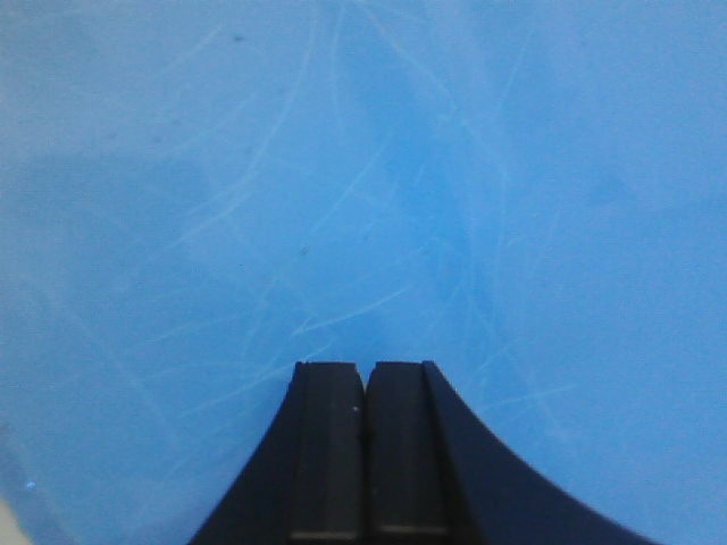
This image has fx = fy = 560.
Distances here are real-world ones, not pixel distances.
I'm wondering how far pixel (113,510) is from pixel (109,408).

about 2.9 centimetres

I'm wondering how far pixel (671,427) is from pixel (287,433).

about 14.2 centimetres

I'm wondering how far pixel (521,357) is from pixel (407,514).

about 9.9 centimetres

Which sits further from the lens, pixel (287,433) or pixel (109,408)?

pixel (109,408)

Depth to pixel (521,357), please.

about 16.7 centimetres

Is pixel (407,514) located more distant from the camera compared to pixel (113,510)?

nope

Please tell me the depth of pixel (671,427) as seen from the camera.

about 17.7 centimetres

